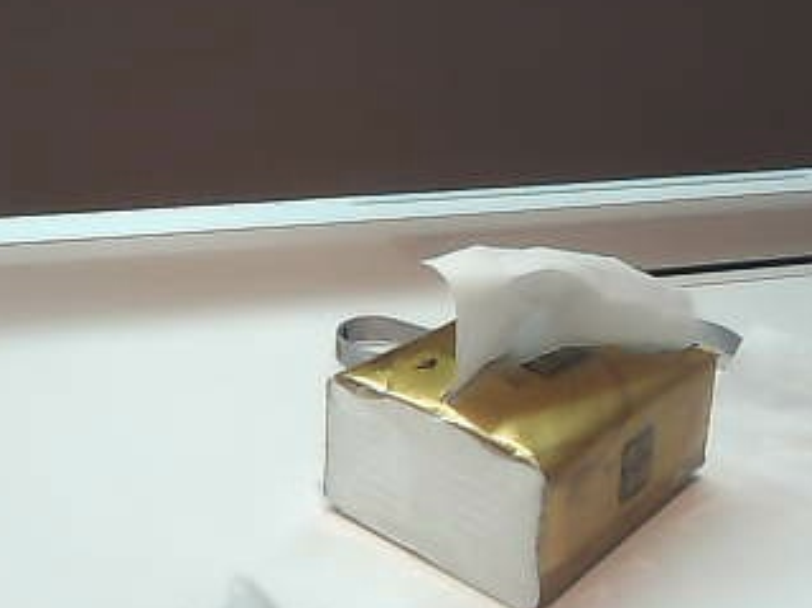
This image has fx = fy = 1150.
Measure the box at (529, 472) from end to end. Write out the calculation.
True span ≈ 15.1 cm
Edges: (325, 454), (683, 487)
Span in pixels = √((683 − 325)² + (487 − 454)²) = 360 px
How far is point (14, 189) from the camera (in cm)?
69.5
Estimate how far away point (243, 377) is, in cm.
56.4
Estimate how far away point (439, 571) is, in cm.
42.5
